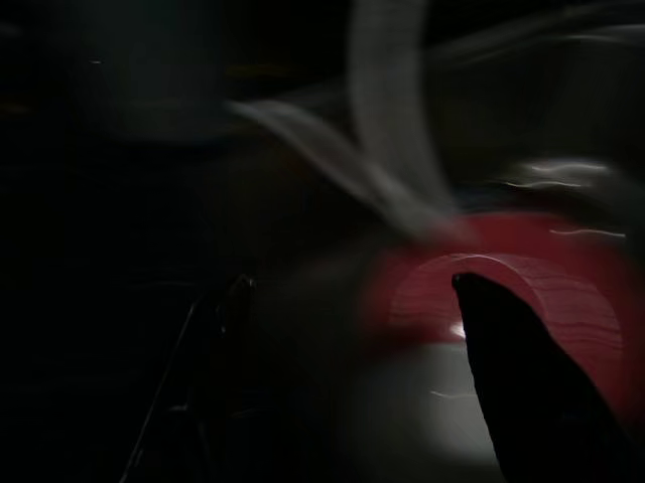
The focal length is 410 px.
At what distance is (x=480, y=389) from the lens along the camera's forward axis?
8.0cm

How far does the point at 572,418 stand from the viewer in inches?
2.51
